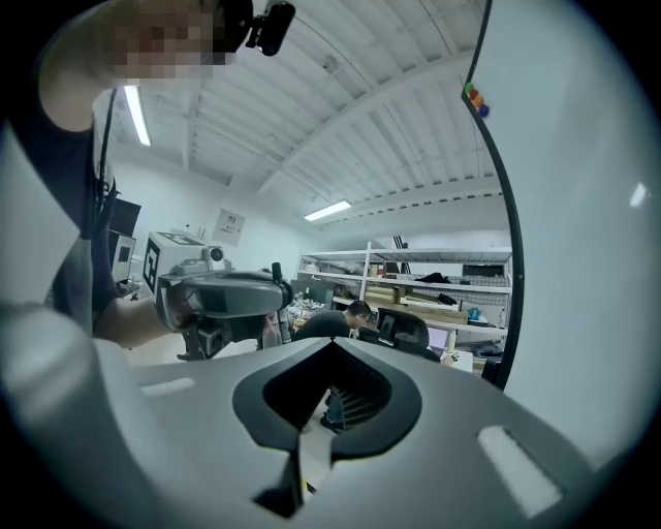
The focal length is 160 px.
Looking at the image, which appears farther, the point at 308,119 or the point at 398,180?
the point at 398,180

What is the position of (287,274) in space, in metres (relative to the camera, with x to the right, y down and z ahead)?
(-0.970, 0.247, 3.427)

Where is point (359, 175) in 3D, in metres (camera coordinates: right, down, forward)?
(0.420, -1.290, 2.111)

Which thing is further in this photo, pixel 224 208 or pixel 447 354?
pixel 224 208

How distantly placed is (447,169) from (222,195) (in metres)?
3.532

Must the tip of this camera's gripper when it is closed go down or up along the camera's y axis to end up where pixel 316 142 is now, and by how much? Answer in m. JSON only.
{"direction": "up", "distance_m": 1.373}

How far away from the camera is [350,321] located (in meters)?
1.228

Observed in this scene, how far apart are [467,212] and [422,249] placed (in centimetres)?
113.6

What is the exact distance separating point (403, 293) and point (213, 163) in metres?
3.771

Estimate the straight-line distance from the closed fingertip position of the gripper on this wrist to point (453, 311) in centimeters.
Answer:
184.6

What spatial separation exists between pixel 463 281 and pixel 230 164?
3850mm

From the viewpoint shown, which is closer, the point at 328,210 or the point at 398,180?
the point at 398,180

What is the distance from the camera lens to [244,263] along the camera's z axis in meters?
2.694

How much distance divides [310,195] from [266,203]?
3.024 ft

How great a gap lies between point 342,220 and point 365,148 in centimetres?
210.8

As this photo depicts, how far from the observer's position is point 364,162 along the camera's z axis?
1.851 metres

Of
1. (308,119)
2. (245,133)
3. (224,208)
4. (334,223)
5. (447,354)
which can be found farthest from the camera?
(334,223)

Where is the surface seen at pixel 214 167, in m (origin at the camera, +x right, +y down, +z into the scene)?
(-2.194, -1.791, 2.286)

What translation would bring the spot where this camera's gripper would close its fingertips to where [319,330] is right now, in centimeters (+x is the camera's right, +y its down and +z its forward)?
(-7.9, 44.4, 100.9)

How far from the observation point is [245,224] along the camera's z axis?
2.670 metres

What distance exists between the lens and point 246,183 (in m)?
2.632

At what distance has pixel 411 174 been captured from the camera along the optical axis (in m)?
1.832

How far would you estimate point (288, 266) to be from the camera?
3.441 m

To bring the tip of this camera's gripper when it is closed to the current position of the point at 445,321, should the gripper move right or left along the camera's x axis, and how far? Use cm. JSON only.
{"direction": "right", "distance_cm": 120.8}

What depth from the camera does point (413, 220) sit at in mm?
2510

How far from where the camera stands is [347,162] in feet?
6.284

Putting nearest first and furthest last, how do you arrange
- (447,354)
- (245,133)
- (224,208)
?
(447,354), (245,133), (224,208)
